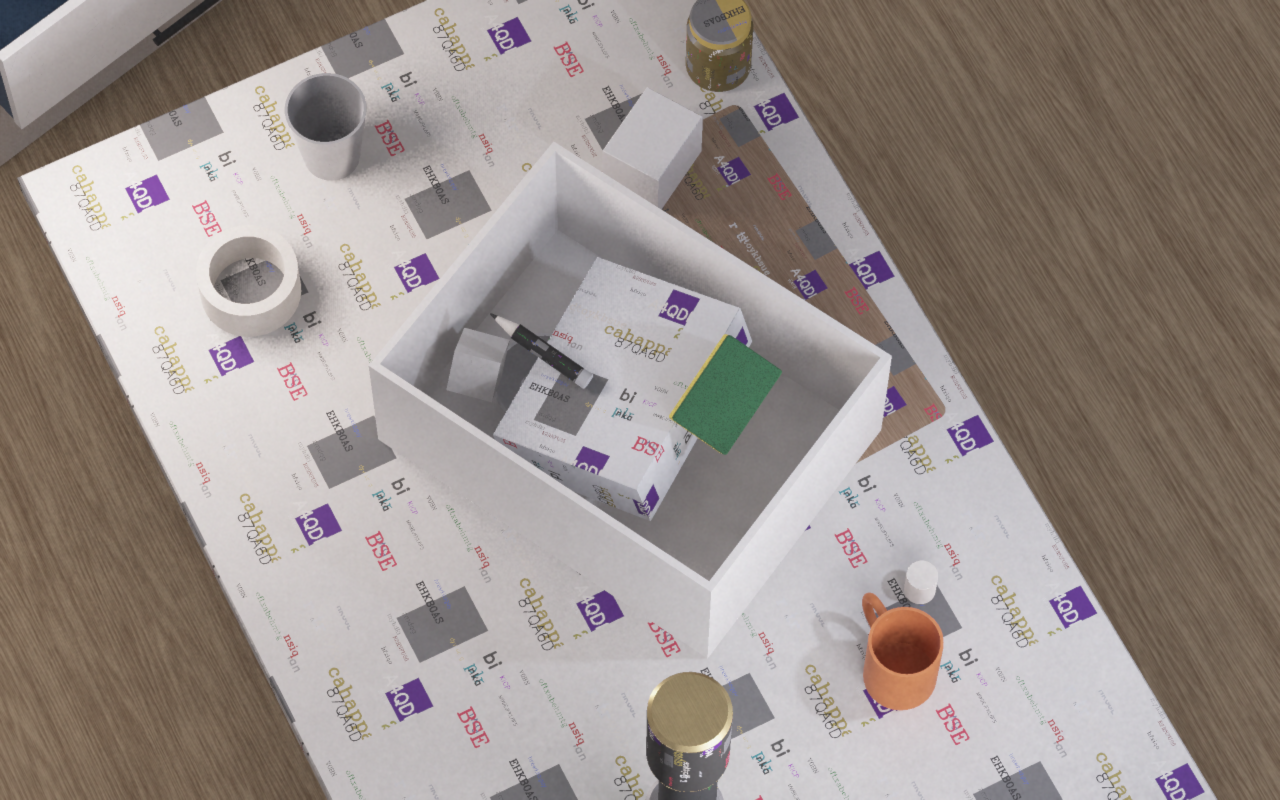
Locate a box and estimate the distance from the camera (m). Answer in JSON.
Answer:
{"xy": [626, 390], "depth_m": 3.828}

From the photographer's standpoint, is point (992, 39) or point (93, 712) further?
point (992, 39)

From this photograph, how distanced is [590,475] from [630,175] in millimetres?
367

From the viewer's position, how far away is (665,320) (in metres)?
3.858

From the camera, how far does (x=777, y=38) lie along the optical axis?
16.146 feet

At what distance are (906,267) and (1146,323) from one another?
0.295 meters

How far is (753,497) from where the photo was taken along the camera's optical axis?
3915 mm

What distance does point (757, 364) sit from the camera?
378.3 cm

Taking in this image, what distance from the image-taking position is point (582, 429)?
3.817m

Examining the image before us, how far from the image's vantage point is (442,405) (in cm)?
377.1

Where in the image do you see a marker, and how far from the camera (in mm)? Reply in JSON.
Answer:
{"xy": [545, 352], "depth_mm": 3829}

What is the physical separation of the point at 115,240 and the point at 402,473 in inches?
15.54

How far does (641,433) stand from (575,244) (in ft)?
1.006

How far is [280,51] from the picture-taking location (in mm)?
4910

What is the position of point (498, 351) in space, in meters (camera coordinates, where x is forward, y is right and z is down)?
(3.886, -0.139, -0.047)

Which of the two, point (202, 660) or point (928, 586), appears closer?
point (928, 586)

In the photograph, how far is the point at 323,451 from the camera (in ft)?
12.916

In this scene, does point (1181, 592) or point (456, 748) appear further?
point (1181, 592)

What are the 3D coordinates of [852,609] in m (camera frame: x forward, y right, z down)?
(3.868, 0.207, 0.204)
